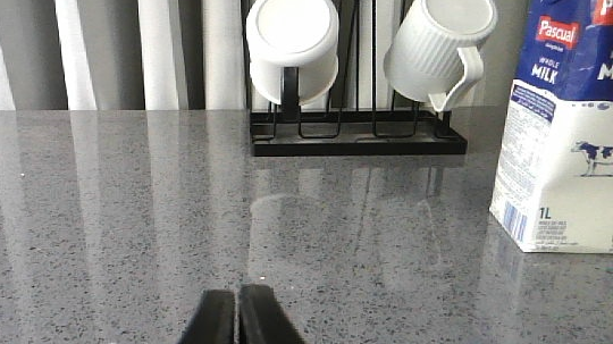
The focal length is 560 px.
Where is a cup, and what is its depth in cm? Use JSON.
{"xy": [433, 63], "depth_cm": 52.4}
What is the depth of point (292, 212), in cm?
45.2
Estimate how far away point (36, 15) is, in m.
0.752
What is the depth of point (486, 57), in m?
0.769
